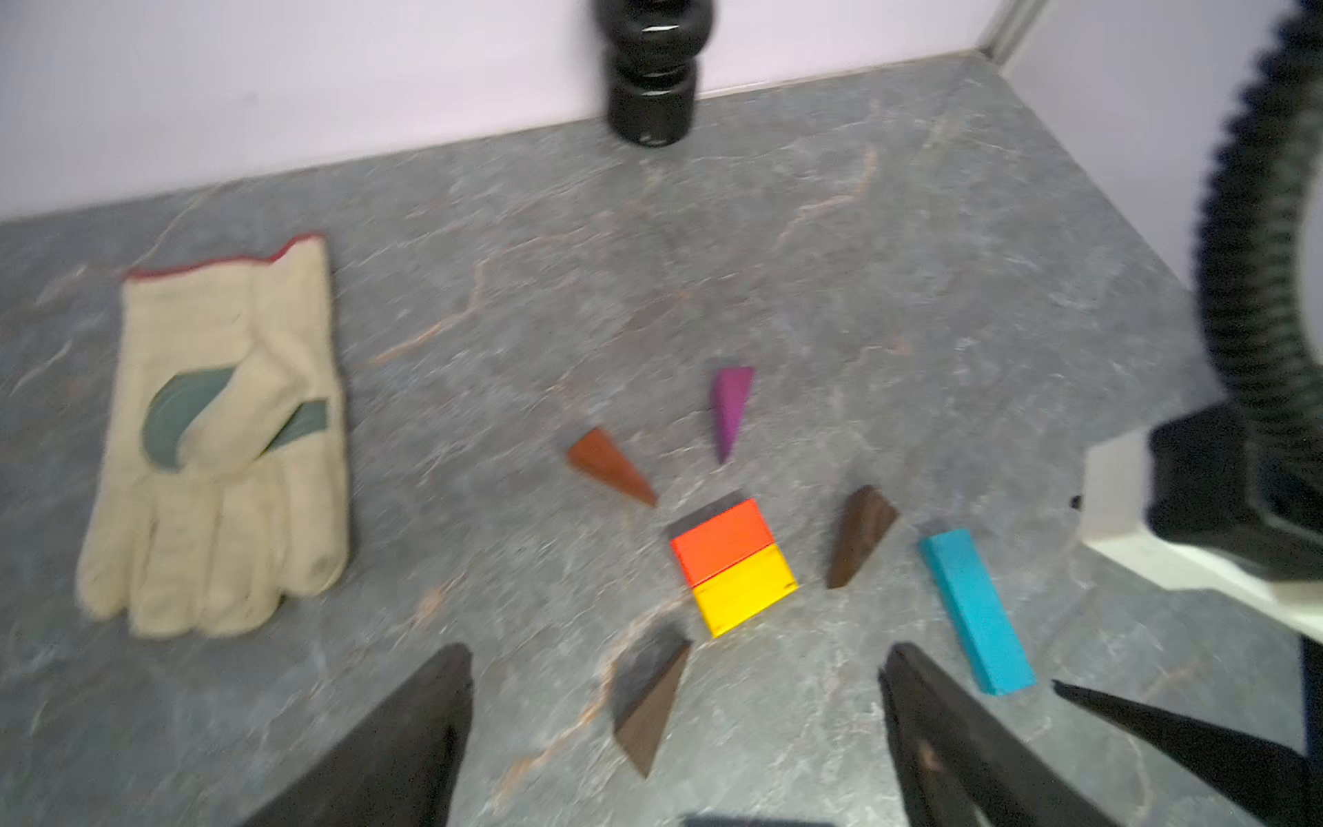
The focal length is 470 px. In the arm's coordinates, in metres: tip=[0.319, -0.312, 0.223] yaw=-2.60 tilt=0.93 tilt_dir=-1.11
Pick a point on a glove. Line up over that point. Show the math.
Glove: pixel (218, 526)
Spot straight below the gripper: (632, 659)
Error right in the picture ≈ -0.246 m
Error up in the picture ≈ 0.066 m
Picture right, in the arm's axes = (cos(yaw), sin(yaw)) = (cos(-2.60), sin(-2.60)) = (-0.857, -0.516)
Picture up, in the arm's axes = (-sin(yaw), cos(yaw)) = (0.516, -0.857)
Move = error right × picture right + error up × picture up = -0.246 × (-0.857, -0.516) + 0.066 × (0.516, -0.857) = (0.245, 0.070) m
New position = tip + move = (0.319, -0.312) + (0.245, 0.070) = (0.564, -0.242) m
Distance to move = √(0.245² + 0.070²) = 0.255 m
Lined up before the move (within 0.02 m)? 0.255 ≥ 0.02, so no
